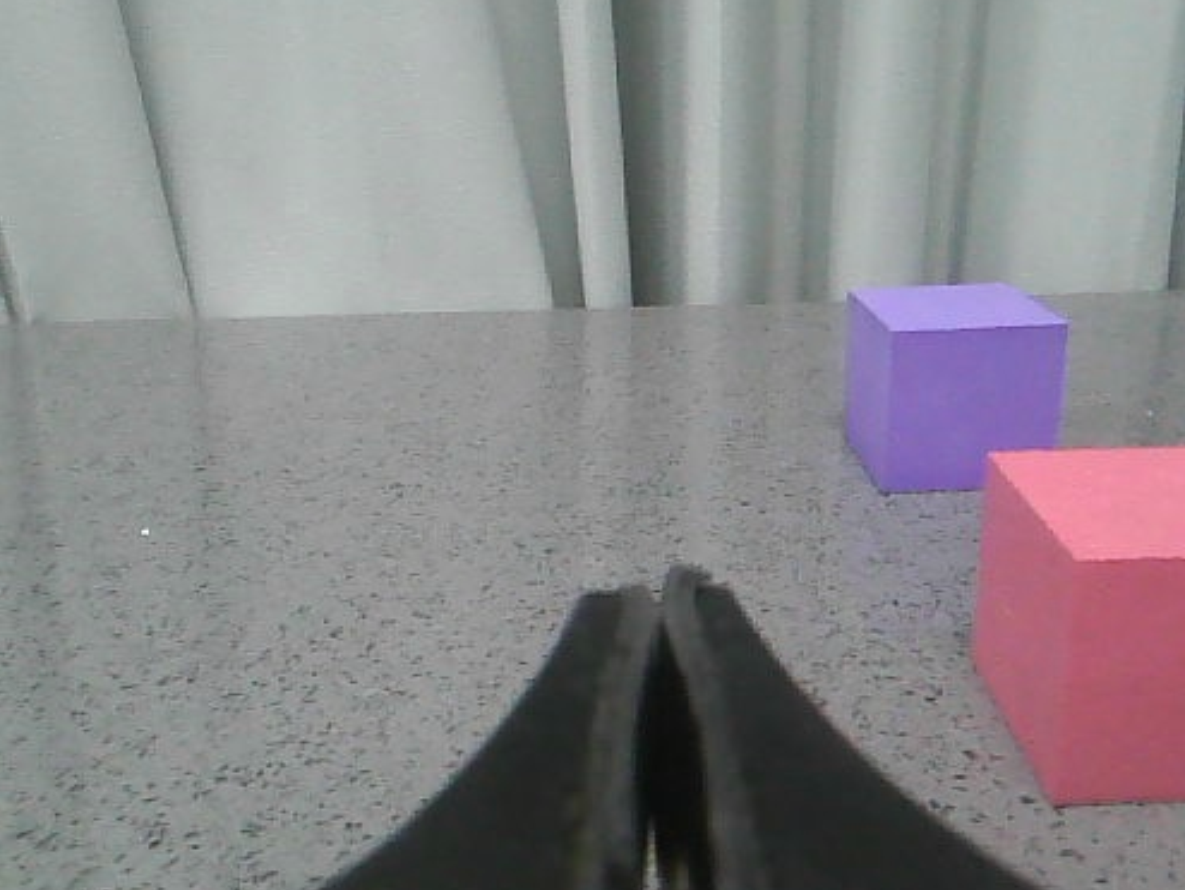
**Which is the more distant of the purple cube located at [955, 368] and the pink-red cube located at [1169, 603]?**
purple cube

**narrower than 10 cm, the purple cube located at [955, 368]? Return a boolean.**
True

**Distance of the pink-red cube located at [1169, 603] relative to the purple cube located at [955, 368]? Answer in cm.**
16.6

